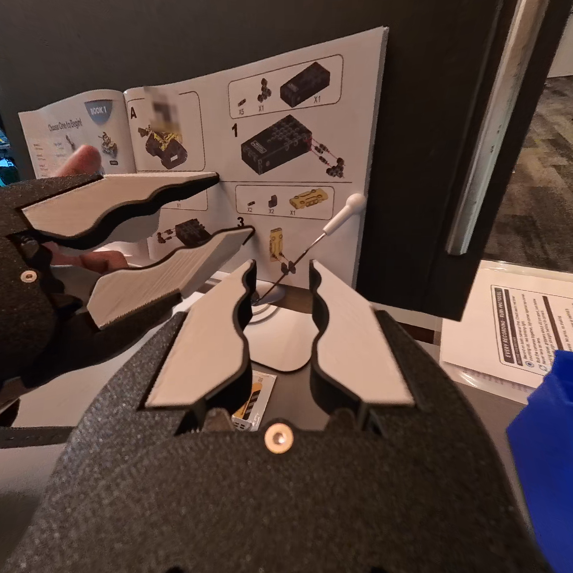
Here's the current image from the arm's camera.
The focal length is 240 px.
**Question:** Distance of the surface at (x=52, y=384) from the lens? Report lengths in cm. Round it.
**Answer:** 31 cm

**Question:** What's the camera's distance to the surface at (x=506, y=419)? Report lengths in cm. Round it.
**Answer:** 22 cm

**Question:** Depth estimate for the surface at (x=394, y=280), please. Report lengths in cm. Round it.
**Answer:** 14 cm

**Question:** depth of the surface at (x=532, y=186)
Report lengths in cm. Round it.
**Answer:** 187 cm

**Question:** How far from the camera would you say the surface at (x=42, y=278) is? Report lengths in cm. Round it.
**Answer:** 11 cm

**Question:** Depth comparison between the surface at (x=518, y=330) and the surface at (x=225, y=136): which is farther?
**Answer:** the surface at (x=518, y=330)

